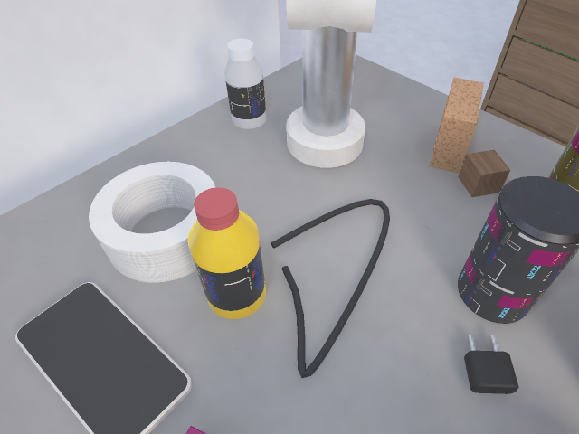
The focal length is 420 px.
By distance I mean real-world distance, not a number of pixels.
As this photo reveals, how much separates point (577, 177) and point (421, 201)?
6.03 inches

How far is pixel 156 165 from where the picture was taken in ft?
1.442

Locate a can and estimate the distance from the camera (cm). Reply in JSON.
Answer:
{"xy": [524, 247], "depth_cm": 28.6}

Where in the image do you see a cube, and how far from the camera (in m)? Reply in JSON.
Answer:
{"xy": [483, 173], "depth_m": 0.438}

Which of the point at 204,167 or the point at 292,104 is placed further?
the point at 292,104

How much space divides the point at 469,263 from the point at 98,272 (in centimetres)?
34.1

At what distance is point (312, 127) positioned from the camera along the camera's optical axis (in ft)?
1.589

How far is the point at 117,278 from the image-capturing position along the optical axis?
407 millimetres

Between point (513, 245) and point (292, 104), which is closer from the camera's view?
point (513, 245)

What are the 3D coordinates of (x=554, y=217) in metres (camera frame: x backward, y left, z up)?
(-0.281, -0.184, 0.000)

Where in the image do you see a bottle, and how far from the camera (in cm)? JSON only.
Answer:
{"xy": [227, 254], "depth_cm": 30.9}

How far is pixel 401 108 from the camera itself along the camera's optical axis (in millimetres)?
579

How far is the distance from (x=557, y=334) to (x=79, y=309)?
0.416 metres

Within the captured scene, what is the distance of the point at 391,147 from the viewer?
0.523 m

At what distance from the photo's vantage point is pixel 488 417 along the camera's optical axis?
1.020 feet

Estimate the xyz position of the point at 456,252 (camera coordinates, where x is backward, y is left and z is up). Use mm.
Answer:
(-413, -168, -36)

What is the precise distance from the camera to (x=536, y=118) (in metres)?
1.376

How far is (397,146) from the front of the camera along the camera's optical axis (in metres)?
0.525

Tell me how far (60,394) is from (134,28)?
482 millimetres
